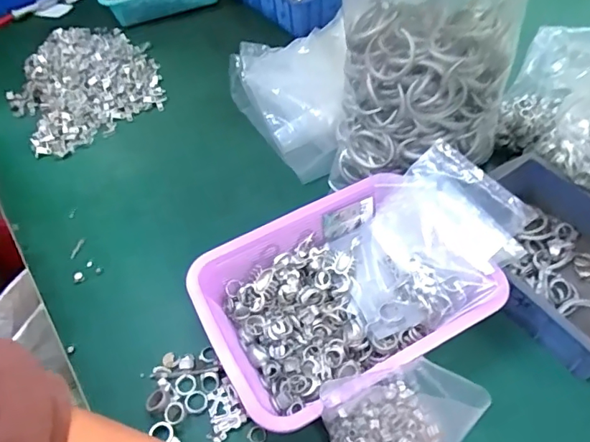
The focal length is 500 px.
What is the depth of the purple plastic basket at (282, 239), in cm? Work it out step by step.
Endpoints: (240, 403), (500, 269)
True size ≈ 33.3 cm
Apparent size = √((500 - 240)² + (403 - 269)²) = 292 px
Distance from the camera = focal length · true size / apparent size = 500 · 33.3 / 292 = 57.0 cm
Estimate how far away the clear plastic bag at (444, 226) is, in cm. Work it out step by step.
Endpoints: (506, 190), (367, 333)
True size ≈ 23.3 cm
Apparent size = √((506 - 367)² + (333 - 190)²) = 199 px
Distance from the camera = focal length · true size / apparent size = 500 · 23.3 / 199 = 58.5 cm
